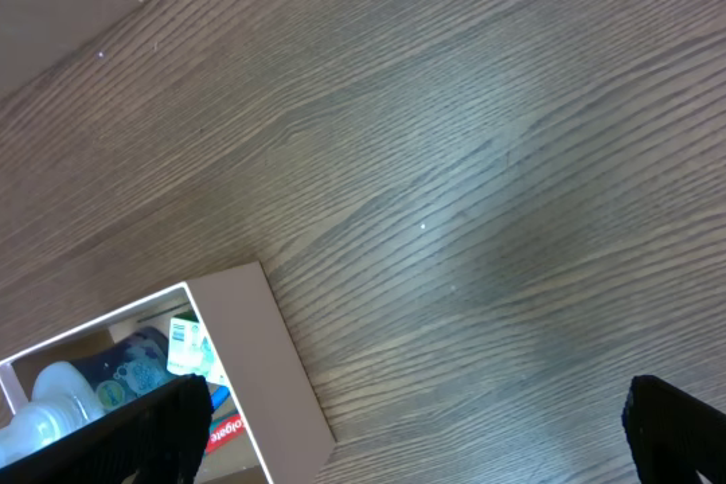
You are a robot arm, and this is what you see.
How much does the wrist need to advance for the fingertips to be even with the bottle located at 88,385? 7.3 in
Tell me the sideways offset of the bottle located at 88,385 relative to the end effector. left 9.9 in
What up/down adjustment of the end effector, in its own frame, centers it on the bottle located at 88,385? down 6.7 in
